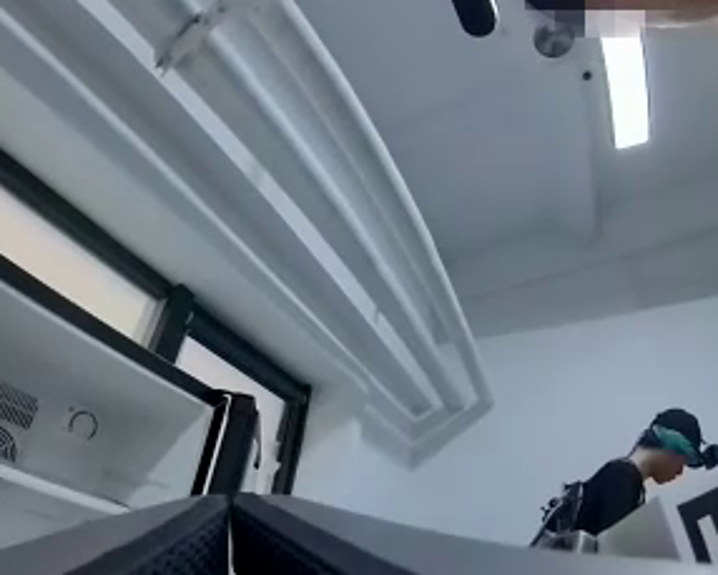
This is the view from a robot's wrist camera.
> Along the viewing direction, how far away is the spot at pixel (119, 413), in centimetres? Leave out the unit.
45.8
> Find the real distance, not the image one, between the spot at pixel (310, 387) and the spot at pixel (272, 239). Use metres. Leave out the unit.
0.853
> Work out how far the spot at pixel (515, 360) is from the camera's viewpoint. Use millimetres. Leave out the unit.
2585
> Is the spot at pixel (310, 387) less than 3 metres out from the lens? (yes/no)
Yes
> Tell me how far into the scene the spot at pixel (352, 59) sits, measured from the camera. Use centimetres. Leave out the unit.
194.4
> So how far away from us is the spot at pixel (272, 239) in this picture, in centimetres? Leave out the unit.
135.1
